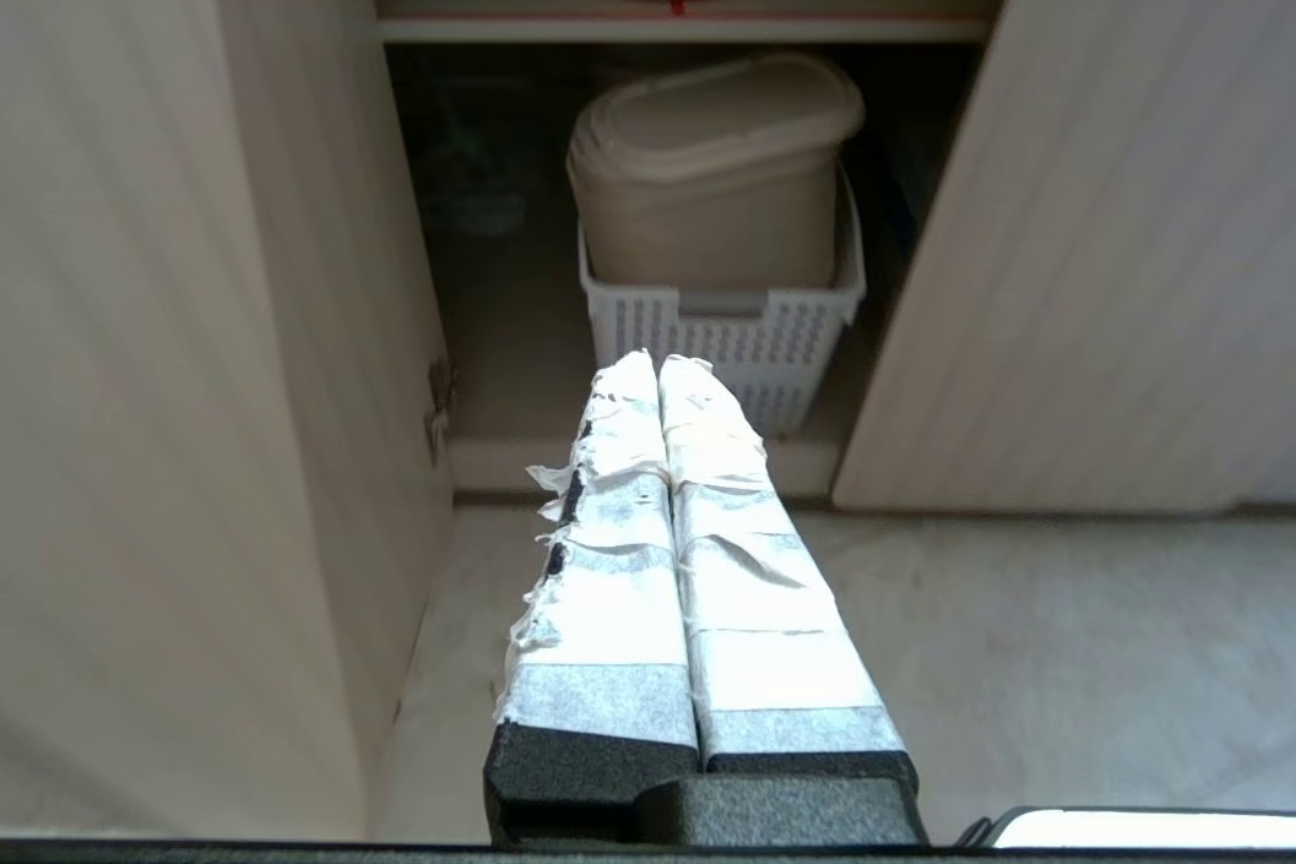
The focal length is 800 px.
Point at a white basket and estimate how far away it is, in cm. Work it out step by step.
Pixel: (765, 332)
Opposite edges: (594, 346), (863, 293)
Apparent size = sqrt((863 - 594)**2 + (346 - 293)**2) = 274 px
Real size ~ 25.1 cm
Depth = focal length * real size / apparent size = 800 * 25.1 / 274 = 73.3 cm
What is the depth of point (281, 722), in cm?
50.2
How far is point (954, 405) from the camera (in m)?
0.71
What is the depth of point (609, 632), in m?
0.08
